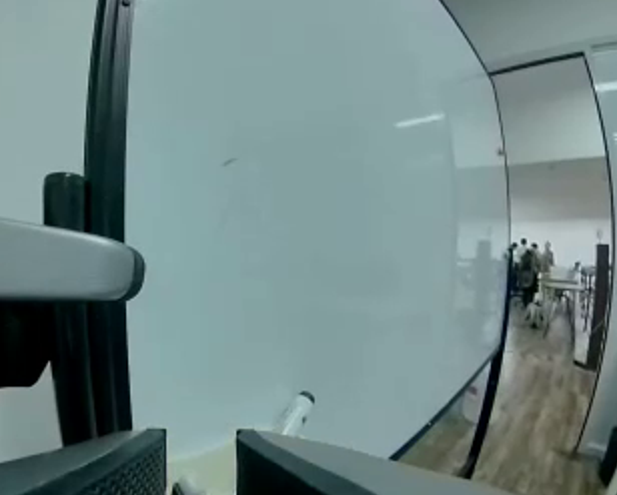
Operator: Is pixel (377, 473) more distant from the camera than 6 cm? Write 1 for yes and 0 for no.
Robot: 1
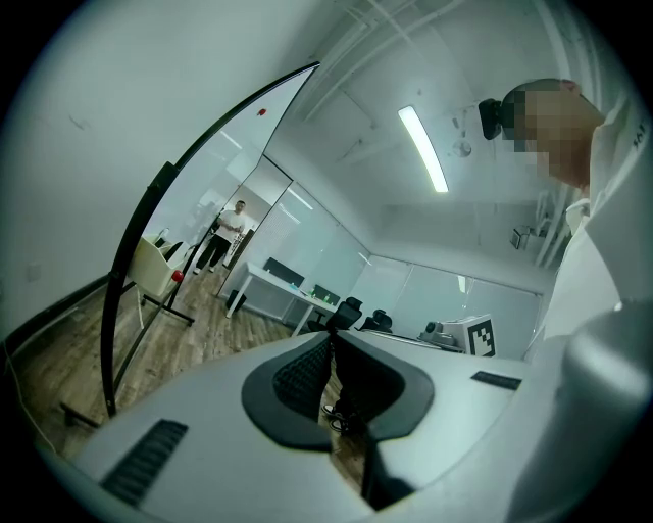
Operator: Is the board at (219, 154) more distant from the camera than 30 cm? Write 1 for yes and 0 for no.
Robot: 1
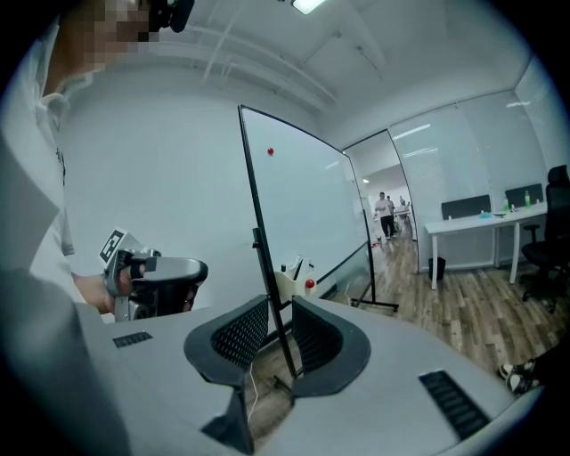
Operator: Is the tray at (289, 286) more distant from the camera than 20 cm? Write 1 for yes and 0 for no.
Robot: 1
